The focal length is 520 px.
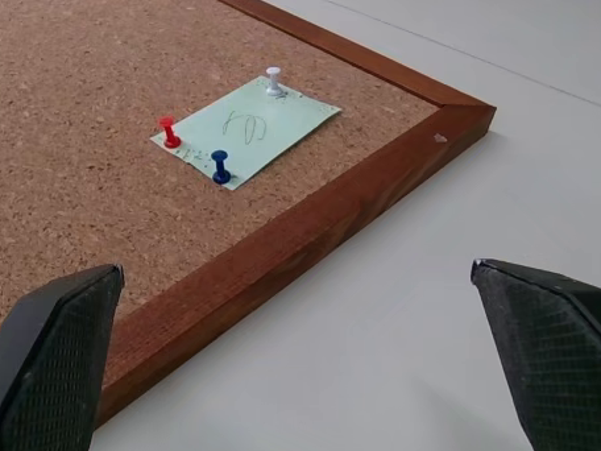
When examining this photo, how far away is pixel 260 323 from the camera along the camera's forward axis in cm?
19.4

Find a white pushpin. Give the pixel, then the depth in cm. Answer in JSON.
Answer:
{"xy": [273, 79], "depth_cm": 25.1}

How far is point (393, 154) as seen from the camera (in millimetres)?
226

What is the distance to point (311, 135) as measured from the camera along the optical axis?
0.234 meters

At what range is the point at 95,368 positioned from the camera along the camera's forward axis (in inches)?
3.27

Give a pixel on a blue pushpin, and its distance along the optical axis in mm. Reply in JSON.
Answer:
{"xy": [222, 168], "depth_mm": 205}

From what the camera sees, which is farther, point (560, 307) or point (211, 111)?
point (211, 111)

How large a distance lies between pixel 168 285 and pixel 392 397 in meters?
0.080

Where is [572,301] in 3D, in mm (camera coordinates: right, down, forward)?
(40, 11, 80)

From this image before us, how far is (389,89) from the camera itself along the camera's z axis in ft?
0.879

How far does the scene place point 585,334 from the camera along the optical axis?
0.075m

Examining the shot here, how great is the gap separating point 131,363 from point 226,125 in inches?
4.82

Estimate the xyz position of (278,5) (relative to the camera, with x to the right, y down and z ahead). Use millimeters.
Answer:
(-17, -165, 391)

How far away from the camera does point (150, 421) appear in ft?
0.529

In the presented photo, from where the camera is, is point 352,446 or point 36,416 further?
point 352,446

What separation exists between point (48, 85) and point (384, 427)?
0.219 meters

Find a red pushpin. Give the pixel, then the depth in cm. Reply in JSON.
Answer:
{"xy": [169, 133], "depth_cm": 21.6}

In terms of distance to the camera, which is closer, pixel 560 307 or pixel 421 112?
pixel 560 307

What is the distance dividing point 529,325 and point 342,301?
0.119 metres

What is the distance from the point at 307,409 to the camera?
0.164 metres
